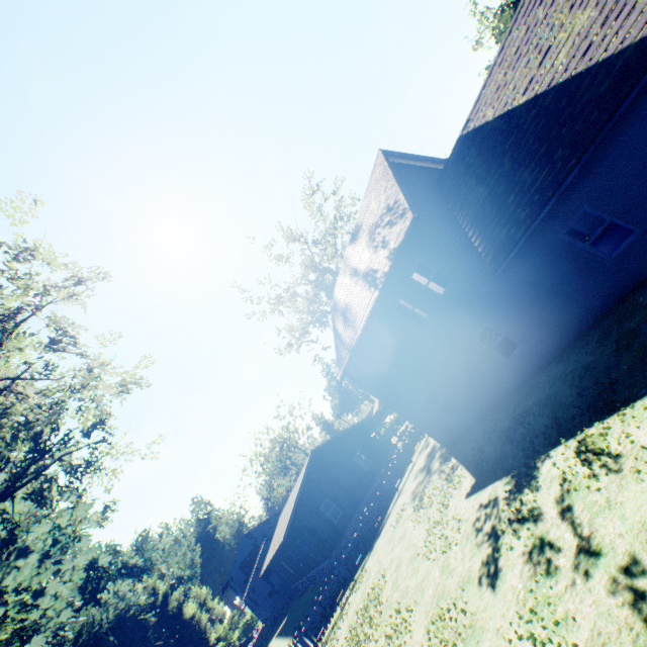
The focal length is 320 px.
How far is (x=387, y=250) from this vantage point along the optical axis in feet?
46.5

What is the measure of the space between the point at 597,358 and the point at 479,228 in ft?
19.6

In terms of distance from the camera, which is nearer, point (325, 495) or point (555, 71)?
point (555, 71)

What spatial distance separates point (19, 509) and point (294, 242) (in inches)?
967

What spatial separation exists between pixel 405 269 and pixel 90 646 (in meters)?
52.9

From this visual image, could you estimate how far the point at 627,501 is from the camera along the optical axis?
17.4ft

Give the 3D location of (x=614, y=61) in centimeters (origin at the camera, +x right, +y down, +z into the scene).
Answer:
(720, -650, 802)

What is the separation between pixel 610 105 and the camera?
8000 millimetres

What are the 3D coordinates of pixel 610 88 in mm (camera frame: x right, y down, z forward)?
(7122, -5841, 8039)

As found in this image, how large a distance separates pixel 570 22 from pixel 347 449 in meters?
28.4

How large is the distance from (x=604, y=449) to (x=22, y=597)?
1919cm

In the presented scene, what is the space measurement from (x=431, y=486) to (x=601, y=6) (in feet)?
58.9

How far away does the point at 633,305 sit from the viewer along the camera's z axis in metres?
9.01

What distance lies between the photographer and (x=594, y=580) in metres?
4.97

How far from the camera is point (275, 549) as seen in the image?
87.8ft

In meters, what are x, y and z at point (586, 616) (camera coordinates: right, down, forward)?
(3.86, 4.29, 4.74)

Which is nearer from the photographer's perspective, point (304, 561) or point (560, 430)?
point (560, 430)

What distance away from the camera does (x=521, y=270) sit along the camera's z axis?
11125 millimetres

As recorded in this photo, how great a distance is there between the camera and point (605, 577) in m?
4.86

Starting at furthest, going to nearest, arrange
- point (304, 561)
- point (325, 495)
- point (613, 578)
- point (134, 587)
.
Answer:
point (134, 587), point (304, 561), point (325, 495), point (613, 578)

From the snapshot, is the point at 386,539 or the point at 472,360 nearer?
the point at 472,360

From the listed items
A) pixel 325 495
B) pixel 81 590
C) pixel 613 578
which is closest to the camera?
pixel 613 578

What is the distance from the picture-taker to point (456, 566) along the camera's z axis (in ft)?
29.4
